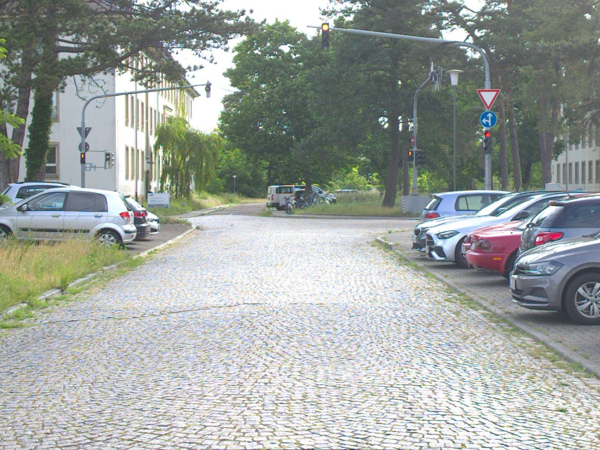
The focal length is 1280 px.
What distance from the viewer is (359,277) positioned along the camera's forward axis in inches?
863

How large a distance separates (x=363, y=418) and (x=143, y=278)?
45.0 feet

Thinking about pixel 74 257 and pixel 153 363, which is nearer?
pixel 153 363

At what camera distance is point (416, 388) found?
31.9 ft

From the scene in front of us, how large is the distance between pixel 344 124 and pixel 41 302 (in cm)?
5600

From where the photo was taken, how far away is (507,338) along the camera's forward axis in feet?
45.3

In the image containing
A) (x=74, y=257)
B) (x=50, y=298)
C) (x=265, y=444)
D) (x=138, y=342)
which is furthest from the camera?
(x=74, y=257)

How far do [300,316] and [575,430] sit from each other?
6.80 meters

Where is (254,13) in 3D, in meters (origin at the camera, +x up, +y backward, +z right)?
(7.86, -48.02, -1.72)

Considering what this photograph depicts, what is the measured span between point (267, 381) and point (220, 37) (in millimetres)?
41869

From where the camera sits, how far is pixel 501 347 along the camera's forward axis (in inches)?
509

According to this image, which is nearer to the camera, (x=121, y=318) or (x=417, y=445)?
(x=417, y=445)

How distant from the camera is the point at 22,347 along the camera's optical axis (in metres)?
12.7

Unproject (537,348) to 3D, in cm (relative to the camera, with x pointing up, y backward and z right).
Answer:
(-126, -1313, 243)

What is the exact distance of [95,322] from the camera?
14.9m

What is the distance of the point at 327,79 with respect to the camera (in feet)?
238

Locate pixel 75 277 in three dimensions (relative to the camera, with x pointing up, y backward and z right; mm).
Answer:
(-787, -19351, -3381)

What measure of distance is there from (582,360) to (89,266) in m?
12.6

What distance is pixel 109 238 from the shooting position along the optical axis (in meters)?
27.5

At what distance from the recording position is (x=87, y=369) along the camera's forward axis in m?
10.9

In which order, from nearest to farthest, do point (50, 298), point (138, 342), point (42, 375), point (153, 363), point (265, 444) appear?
point (265, 444), point (42, 375), point (153, 363), point (138, 342), point (50, 298)

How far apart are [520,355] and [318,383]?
3.12 meters

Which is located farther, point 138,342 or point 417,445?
point 138,342
